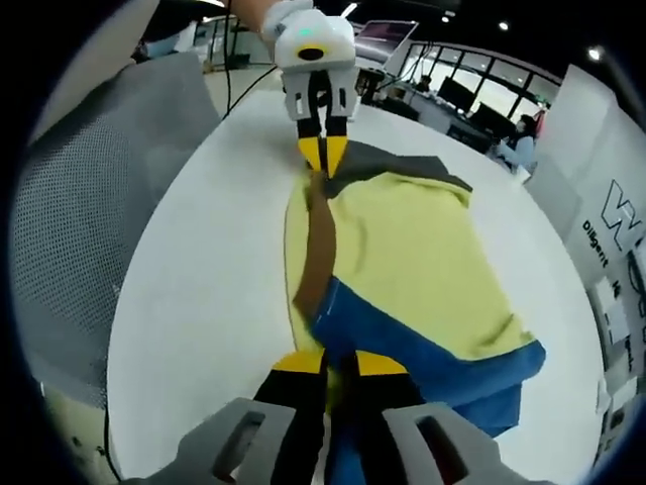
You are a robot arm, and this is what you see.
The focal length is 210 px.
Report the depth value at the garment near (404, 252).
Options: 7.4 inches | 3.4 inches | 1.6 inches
7.4 inches
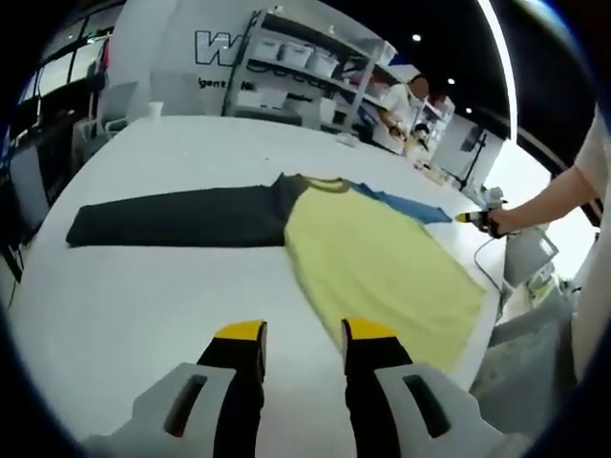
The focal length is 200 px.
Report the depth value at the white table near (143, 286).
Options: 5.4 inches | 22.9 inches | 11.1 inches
5.4 inches
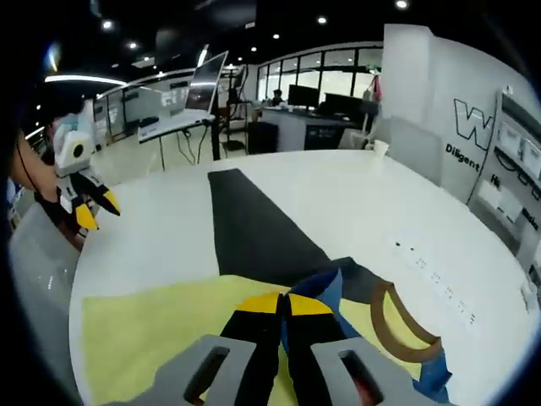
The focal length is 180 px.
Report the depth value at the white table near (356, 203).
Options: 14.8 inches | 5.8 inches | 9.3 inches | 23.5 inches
14.8 inches
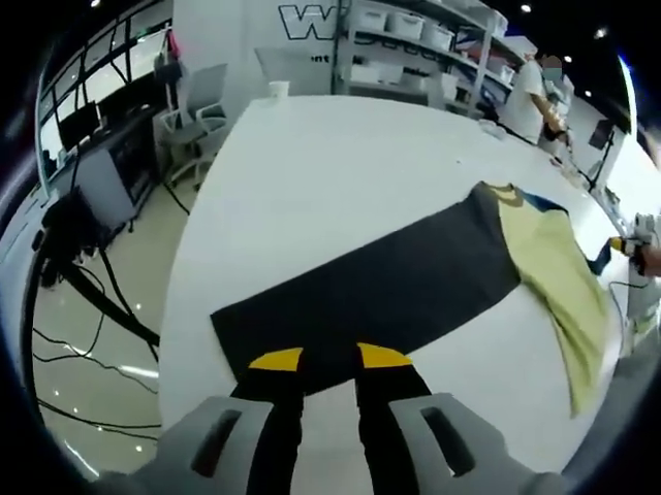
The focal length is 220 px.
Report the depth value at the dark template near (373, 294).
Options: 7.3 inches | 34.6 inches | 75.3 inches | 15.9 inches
7.3 inches
